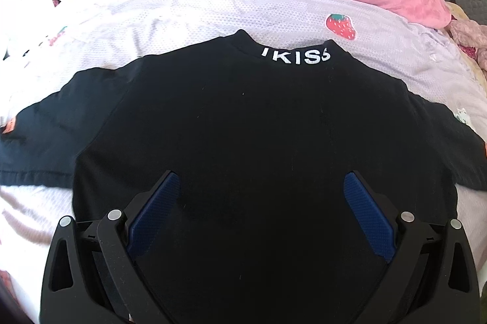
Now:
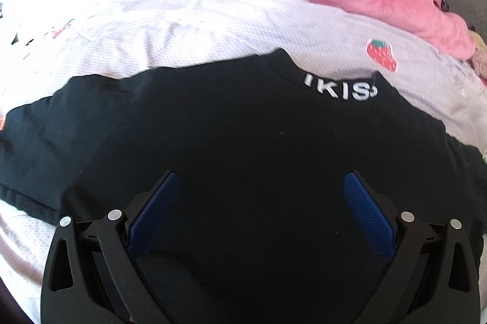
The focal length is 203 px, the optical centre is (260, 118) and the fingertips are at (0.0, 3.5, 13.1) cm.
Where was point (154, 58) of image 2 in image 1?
[142, 49]
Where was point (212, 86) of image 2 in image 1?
[186, 65]
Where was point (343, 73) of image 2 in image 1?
[298, 44]
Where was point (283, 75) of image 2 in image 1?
[243, 50]
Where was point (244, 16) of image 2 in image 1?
[215, 7]
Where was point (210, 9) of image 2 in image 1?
[185, 4]
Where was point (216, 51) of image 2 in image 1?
[191, 38]
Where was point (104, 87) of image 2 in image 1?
[104, 76]
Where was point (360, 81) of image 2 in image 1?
[312, 49]
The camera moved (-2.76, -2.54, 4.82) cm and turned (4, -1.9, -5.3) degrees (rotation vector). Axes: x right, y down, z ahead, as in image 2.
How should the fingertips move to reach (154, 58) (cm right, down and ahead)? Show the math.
In image 1: (142, 49)
Lens distortion: too large to triangulate
Depth ≈ 20.1 cm
Right of the camera ≈ -12.0 cm
Down from the camera ≈ -6.8 cm
From the fingertips = (right, down, depth) − fingertips = (-12.0, -6.8, 20.1) − (0.0, 3.5, 13.1) = (-12.0, -10.3, 7.0) cm
Would the fingertips close on that exact spot? no
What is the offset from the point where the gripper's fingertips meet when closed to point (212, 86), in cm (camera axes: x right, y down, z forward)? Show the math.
In image 1: (186, 65)
Lens distortion: too large to triangulate
Depth ≈ 17.2 cm
Right of the camera = (x − centre x) × depth ÷ focal length = (212 − 260) × 17.2 ÷ 203 = -4.1 cm
Down from the camera = (y − centre y) × depth ÷ focal length = (86 − 118) × 17.2 ÷ 203 = -2.7 cm
From the fingertips = (right, down, depth) − fingertips = (-4.1, -2.7, 17.2) − (0.0, 3.5, 13.1) = (-4.1, -6.2, 4.1) cm
Would the fingertips close on that exact spot? no
